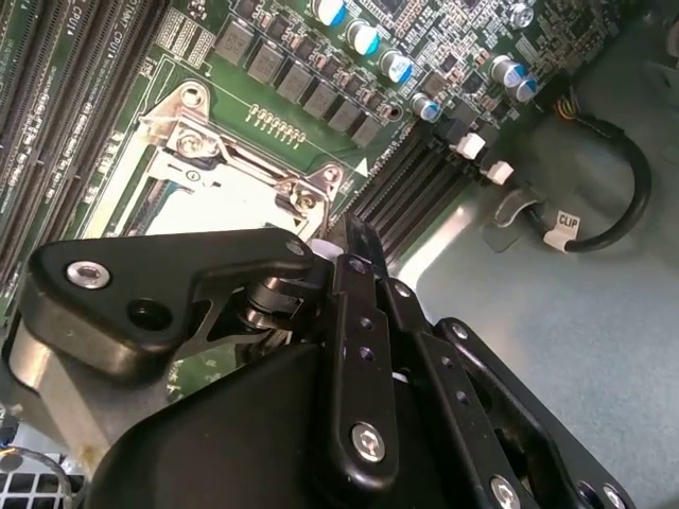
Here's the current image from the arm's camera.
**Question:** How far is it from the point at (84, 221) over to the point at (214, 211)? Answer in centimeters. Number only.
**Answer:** 4.5

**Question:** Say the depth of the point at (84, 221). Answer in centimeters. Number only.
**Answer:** 14.6

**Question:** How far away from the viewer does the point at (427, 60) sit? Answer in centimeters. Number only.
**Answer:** 14.2

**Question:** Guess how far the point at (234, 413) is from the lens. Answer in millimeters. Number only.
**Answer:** 65

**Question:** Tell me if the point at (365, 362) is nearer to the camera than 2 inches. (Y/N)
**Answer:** N

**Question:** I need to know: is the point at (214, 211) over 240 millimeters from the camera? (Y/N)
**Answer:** N

